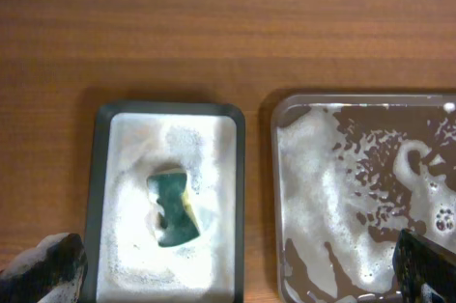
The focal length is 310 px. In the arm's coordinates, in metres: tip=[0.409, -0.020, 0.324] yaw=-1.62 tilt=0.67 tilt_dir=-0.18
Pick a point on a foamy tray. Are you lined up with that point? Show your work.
Foamy tray: pixel (155, 137)
Where the gripper would land if it went straight down: (216, 214)
Error right in the image ≈ -0.085 m
Error up in the image ≈ 0.101 m
Image right, in the arm's axes = (cos(yaw), sin(yaw)) = (cos(-1.62), sin(-1.62)) = (-0.049, -0.999)
Image up, in the arm's axes = (-sin(yaw), cos(yaw)) = (0.999, -0.049)
Move = error right * image right + error up * image up = -0.085 * (-0.049, -0.999) + 0.101 * (0.999, -0.049) = (0.105, 0.080) m
Goal = tip + move = (0.409, -0.020) + (0.105, 0.080) = (0.514, 0.060) m
Distance to move = sqrt(0.105^2 + 0.080^2) = 0.132 m
Lined up (within 0.02 m)? 0.132 >= 0.02, so no
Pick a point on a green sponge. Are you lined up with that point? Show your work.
Green sponge: pixel (178, 220)
Where the gripper would land if it went straight down: (216, 214)
Error right in the image ≈ -0.047 m
Error up in the image ≈ -0.007 m
Image right, in the arm's axes = (cos(yaw), sin(yaw)) = (cos(-1.62), sin(-1.62)) = (-0.049, -0.999)
Image up, in the arm's axes = (-sin(yaw), cos(yaw)) = (0.999, -0.049)
Move = error right * image right + error up * image up = -0.047 * (-0.049, -0.999) + (-0.007) * (0.999, -0.049) = (-0.005, 0.047) m
Goal = tip + move = (0.409, -0.020) + (-0.005, 0.047) = (0.404, 0.027) m
Distance to move = sqrt((-0.005)^2 + 0.047^2) = 0.047 m
Lined up (within 0.02 m)? 0.047 >= 0.02, so no
